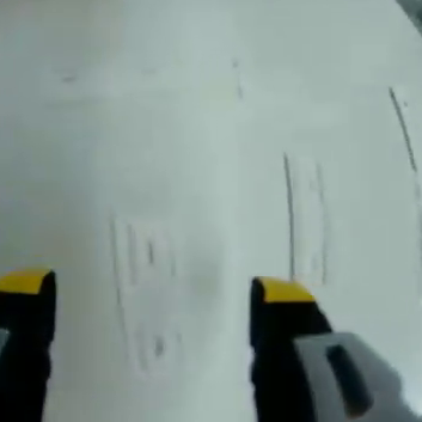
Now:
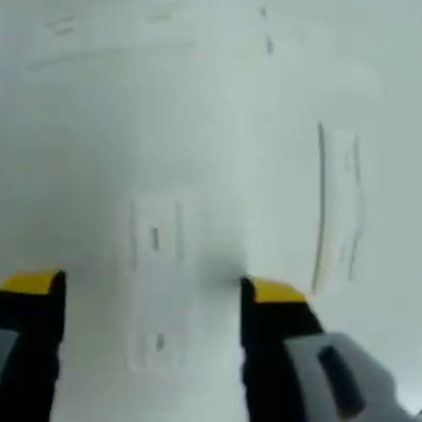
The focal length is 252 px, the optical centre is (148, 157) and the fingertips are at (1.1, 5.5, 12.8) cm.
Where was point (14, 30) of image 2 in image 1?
[19, 73]
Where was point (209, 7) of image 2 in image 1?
[189, 60]
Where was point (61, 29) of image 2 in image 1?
[62, 77]
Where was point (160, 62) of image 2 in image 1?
[148, 108]
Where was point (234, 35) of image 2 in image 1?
[211, 83]
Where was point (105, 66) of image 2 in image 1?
[100, 109]
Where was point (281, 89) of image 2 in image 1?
[250, 127]
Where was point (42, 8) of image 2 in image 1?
[44, 56]
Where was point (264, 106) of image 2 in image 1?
[236, 142]
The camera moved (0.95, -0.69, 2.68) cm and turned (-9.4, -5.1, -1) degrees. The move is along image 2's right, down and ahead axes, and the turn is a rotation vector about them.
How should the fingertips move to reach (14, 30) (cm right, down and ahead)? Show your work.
Same point in image 1: (19, 73)
Lens distortion: too large to triangulate
Depth ≈ 15.1 cm
Right of the camera ≈ -10.0 cm
Down from the camera ≈ -9.5 cm
From the fingertips = (right, down, depth) − fingertips = (-10.0, -9.5, 15.1) − (1.1, 5.5, 12.8) = (-11.1, -15.0, 2.3) cm
Between the fingers? no
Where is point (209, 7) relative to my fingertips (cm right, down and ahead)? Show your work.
Same point in image 1: (189, 60)
Lens distortion: too large to triangulate
Depth ≈ 14.5 cm
Right of the camera ≈ 4.1 cm
Down from the camera ≈ -10.2 cm
From the fingertips = (right, down, depth) − fingertips = (4.1, -10.2, 14.5) − (1.1, 5.5, 12.8) = (3.0, -15.7, 1.7) cm
Between the fingers? no
